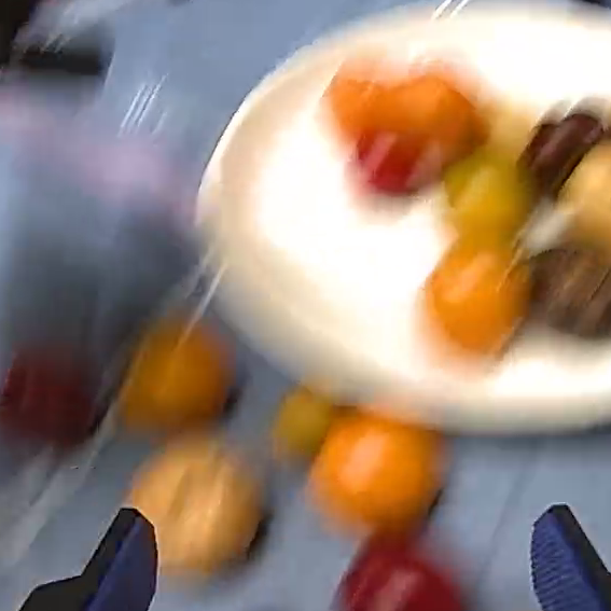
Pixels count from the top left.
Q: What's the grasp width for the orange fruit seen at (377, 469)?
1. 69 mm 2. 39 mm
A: 2. 39 mm
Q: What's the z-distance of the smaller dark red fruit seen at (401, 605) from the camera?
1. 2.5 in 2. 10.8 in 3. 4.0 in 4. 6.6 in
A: 4. 6.6 in
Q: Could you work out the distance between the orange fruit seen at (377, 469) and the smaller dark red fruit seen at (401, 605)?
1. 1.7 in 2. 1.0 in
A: 1. 1.7 in
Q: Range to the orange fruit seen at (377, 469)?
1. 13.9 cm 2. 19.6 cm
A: 2. 19.6 cm
